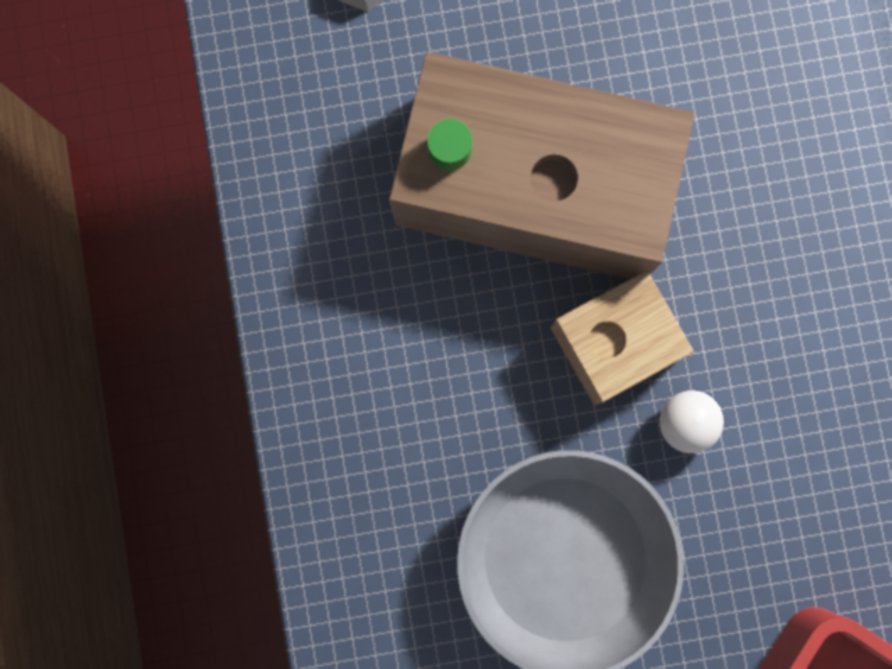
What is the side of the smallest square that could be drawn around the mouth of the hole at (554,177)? roughly 2.9 cm
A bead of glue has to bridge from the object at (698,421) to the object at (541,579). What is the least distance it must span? roughly 3.2 cm
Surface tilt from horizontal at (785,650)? roughly 90°
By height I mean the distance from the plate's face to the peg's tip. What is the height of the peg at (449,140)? roughly 2.1 cm
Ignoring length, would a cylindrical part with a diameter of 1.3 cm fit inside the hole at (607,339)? yes
